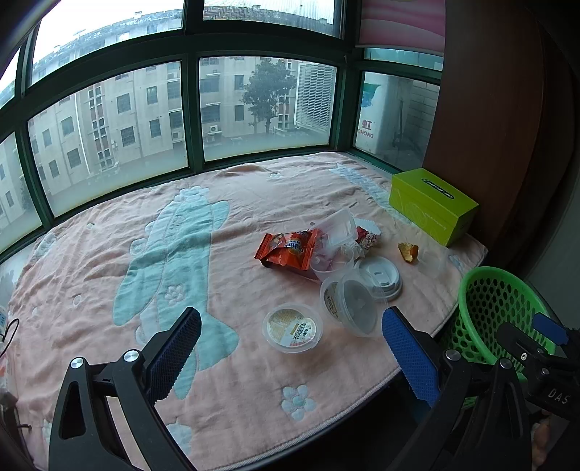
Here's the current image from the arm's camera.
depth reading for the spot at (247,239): 416 mm
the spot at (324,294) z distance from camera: 266 mm
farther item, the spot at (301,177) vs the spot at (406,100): the spot at (406,100)
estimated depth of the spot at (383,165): 788 mm
